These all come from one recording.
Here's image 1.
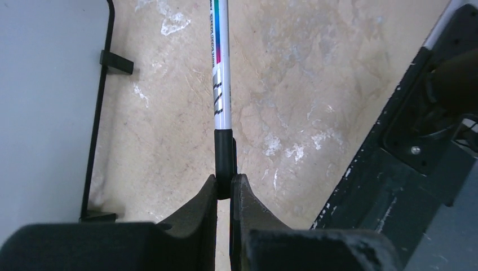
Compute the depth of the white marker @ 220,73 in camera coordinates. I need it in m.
Depth: 0.126 m.

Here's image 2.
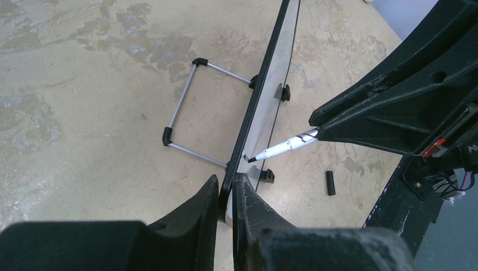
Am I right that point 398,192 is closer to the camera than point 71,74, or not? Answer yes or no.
no

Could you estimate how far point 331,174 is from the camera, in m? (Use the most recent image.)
About 0.414 m.

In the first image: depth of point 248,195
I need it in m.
About 0.105 m.

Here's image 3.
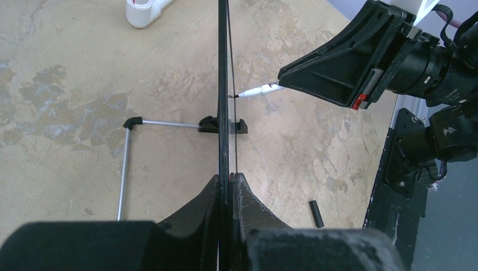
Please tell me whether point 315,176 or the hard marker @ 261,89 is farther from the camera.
Point 315,176 lies farther out.

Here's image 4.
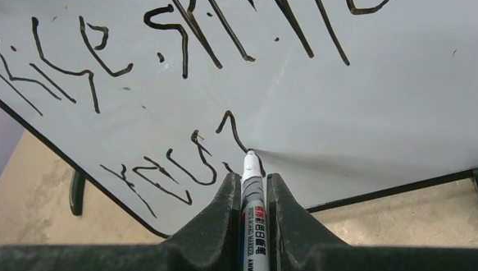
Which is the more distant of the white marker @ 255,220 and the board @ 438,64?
Probably the board.

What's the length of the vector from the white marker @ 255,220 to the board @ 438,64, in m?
That's roughly 0.105 m.

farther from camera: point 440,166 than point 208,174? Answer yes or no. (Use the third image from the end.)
yes

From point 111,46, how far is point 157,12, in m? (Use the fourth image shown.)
I get 0.033 m.

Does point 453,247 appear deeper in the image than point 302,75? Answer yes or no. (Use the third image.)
yes

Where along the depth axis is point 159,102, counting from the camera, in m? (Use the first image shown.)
Around 0.251 m.

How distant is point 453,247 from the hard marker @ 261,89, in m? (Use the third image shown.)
Looks like 0.510 m.

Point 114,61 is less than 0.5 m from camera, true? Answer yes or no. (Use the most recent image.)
yes

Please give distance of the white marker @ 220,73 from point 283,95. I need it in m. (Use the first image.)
It's about 0.150 m.

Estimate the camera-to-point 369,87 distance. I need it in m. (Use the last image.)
Close to 0.161 m.

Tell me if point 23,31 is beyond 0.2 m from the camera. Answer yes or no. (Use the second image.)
yes

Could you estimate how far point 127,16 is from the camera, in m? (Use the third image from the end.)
Depth: 0.371 m.

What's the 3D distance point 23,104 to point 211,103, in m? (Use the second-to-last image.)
It's about 0.234 m.

